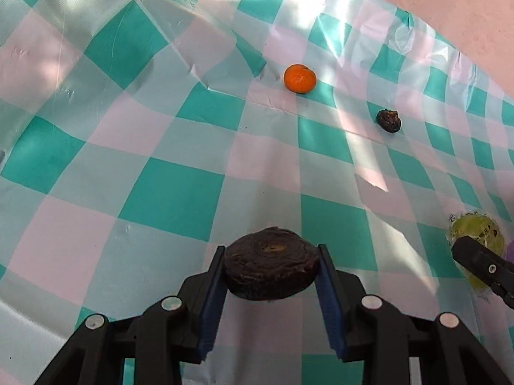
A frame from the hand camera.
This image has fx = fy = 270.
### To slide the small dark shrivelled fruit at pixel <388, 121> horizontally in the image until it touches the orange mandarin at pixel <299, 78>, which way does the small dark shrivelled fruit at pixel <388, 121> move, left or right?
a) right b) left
b) left

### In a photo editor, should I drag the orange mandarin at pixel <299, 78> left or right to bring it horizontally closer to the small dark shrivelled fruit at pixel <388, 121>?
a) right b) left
a) right

